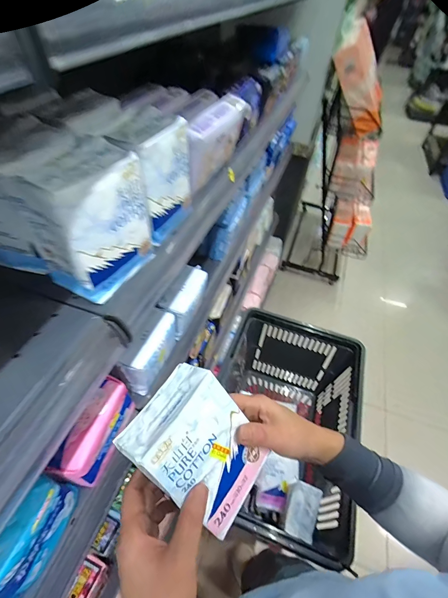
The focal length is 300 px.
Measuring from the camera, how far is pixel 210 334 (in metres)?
0.862

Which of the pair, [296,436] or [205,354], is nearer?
[296,436]

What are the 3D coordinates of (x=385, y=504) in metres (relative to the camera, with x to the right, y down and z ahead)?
(0.175, 0.222, 0.325)

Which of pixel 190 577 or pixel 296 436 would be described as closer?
pixel 190 577

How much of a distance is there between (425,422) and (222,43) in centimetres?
157.5

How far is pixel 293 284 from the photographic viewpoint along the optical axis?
1.853 meters

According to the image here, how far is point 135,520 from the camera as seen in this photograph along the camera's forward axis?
0.814 ft

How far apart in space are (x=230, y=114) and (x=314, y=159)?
2073 mm

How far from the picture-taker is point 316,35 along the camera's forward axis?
3.946 ft

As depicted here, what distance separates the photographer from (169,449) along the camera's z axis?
24.0 cm

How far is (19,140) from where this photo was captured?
28.5 centimetres

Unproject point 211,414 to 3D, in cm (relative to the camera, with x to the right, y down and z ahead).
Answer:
(-1.1, 10.3, 26.9)

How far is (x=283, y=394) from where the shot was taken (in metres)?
0.948

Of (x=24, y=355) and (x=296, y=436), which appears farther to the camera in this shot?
(x=296, y=436)

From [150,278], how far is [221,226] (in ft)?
1.079

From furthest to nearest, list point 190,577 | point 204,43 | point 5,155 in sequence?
point 204,43 > point 5,155 > point 190,577

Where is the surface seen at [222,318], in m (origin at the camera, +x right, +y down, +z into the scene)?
(-0.005, 0.063, 0.958)

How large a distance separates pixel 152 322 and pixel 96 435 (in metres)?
0.176

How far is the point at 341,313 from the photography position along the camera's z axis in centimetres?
188.5

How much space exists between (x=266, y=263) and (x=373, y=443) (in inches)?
36.64

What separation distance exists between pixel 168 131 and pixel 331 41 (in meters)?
1.284

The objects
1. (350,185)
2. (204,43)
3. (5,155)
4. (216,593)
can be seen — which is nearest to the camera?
(5,155)

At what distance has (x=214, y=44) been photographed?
0.747 m
